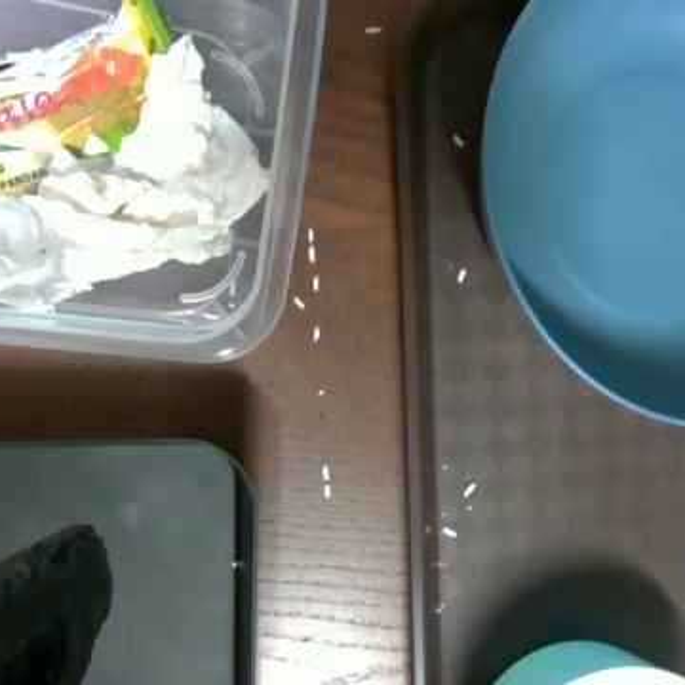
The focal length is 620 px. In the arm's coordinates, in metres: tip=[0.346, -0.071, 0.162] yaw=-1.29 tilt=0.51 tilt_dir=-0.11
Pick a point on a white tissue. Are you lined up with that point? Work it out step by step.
White tissue: at (136, 210)
Where the gripper would land: (313, 425)
Error right in the picture ~ -0.065 m
Error up in the picture ~ 0.079 m
Picture right, in the arm's axes = (cos(yaw), sin(yaw)) = (cos(-1.29), sin(-1.29)) = (0.277, -0.961)
Picture up, in the arm's axes = (-sin(yaw), cos(yaw)) = (0.961, 0.277)
Move = error right * picture right + error up * picture up = -0.065 * (0.277, -0.961) + 0.079 * (0.961, 0.277) = (0.058, 0.084) m
New position = tip + move = (0.346, -0.071) + (0.058, 0.084) = (0.404, 0.013) m
Distance to move = sqrt(0.058**2 + 0.084**2) = 0.102 m
Lined up (within 0.02 m)? 0.102 >= 0.02, so no
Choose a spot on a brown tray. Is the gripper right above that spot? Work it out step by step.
Brown tray: at (550, 554)
Where the gripper would land: (313, 425)
Error right in the picture ~ 0.108 m
Error up in the picture ~ -0.060 m
Picture right, in the arm's axes = (cos(yaw), sin(yaw)) = (cos(-1.29), sin(-1.29)) = (0.277, -0.961)
Picture up, in the arm's axes = (-sin(yaw), cos(yaw)) = (0.961, 0.277)
Move = error right * picture right + error up * picture up = 0.108 * (0.277, -0.961) + (-0.060) * (0.961, 0.277) = (-0.028, -0.120) m
New position = tip + move = (0.346, -0.071) + (-0.028, -0.120) = (0.318, -0.191) m
Distance to move = sqrt((-0.028)**2 + (-0.120)**2) = 0.123 m
Lined up (within 0.02 m)? 0.123 >= 0.02, so no
